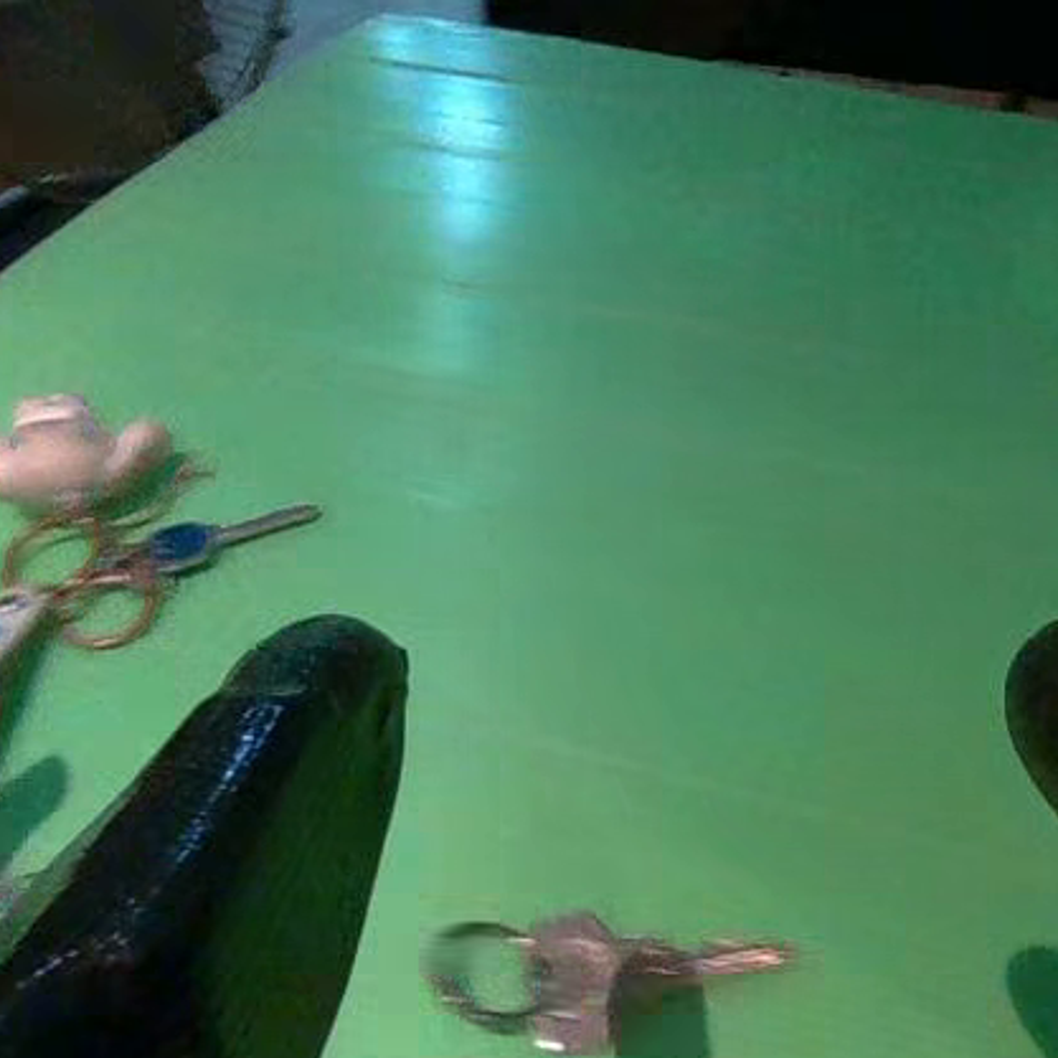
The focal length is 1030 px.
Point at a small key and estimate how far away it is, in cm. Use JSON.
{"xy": [181, 546], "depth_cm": 26.0}
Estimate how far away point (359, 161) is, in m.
0.427
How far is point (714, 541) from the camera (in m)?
0.271
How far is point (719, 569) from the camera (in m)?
0.264
